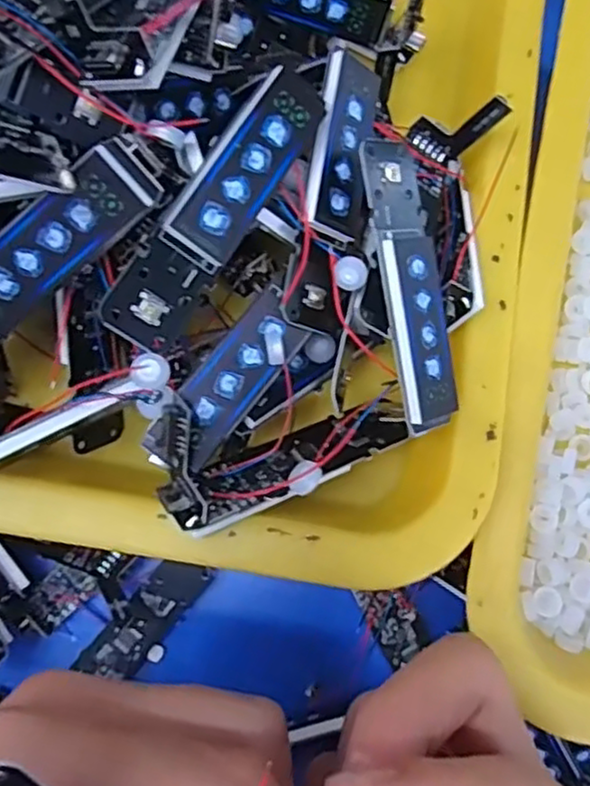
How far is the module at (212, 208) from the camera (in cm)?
17.0
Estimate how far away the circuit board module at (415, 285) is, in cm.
18.4
